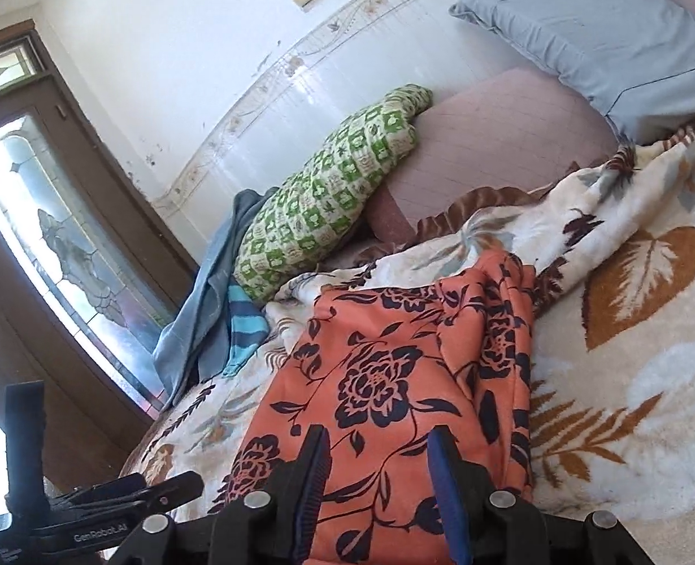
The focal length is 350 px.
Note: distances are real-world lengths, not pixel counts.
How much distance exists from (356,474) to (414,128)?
643 mm

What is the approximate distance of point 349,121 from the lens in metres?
0.67

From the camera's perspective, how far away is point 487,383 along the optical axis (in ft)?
0.59

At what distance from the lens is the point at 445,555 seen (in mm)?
105

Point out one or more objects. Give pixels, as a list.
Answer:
- glass door (57,238)

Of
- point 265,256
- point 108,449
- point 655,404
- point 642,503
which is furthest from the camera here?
point 108,449

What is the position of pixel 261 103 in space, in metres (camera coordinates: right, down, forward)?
(-0.282, -0.589, 0.994)

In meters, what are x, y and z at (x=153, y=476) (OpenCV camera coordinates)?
(-0.330, 0.300, 0.439)

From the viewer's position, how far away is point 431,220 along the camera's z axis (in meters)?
0.51

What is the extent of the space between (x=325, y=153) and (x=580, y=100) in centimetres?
49.9

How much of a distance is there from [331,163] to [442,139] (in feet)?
0.70

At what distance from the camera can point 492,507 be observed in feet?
0.21

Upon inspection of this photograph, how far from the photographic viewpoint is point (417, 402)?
0.18 m

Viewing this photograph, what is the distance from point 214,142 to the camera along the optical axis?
1130 millimetres

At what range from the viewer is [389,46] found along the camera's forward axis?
77.6 centimetres

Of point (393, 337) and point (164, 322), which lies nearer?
point (393, 337)

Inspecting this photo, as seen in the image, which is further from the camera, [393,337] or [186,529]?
[393,337]

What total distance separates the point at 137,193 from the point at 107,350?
660 millimetres
